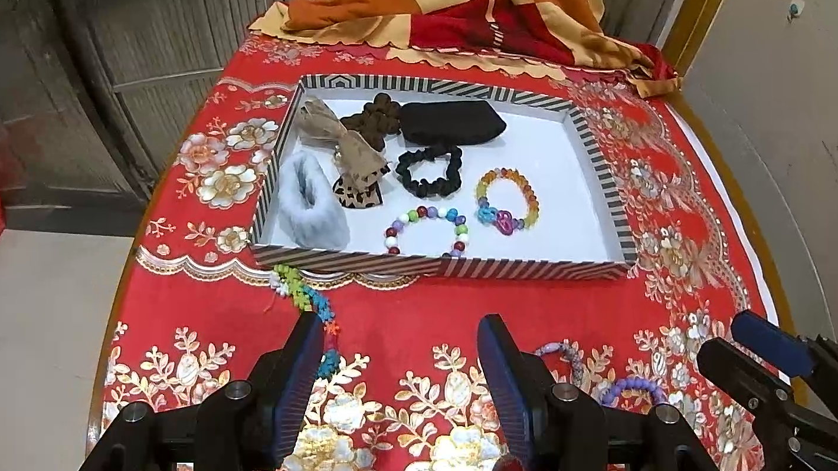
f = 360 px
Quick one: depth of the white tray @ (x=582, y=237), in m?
The depth is 0.325 m.
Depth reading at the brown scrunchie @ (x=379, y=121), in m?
I'd estimate 0.357 m.
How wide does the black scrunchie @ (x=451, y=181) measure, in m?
My estimate is 0.061 m.
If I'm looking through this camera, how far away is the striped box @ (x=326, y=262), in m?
The camera is 0.273 m from the striped box @ (x=326, y=262).
